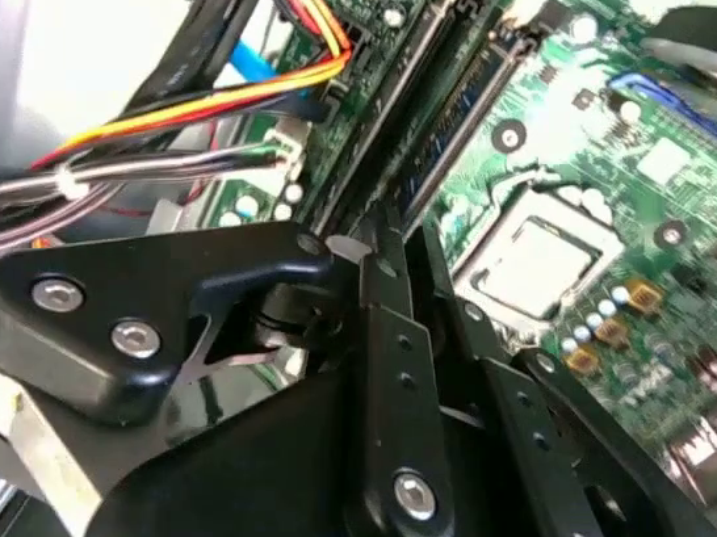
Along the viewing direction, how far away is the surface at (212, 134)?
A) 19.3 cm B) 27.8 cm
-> A
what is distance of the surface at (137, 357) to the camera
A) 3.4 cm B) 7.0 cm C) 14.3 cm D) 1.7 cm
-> B
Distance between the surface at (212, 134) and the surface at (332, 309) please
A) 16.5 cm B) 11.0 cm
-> B
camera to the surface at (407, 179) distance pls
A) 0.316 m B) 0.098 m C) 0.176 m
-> C
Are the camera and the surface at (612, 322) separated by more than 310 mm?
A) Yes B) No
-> B
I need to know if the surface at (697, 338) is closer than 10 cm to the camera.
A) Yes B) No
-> B
